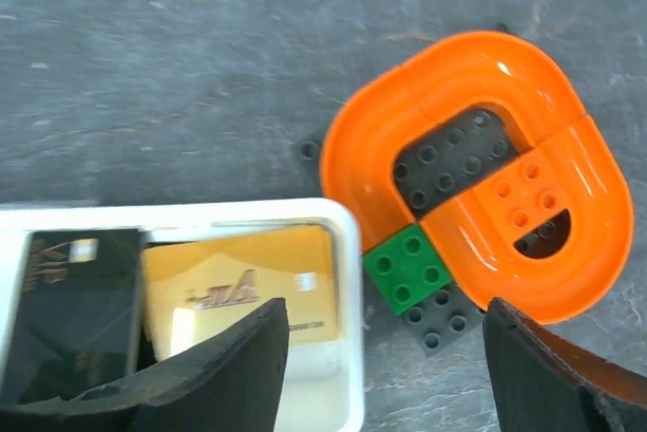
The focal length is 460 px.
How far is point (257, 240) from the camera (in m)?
0.209
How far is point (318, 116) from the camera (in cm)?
23.2
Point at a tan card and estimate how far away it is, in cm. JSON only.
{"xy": [210, 279], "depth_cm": 21.4}
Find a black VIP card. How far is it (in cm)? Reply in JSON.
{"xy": [74, 340], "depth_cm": 20.6}
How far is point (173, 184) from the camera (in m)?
0.229
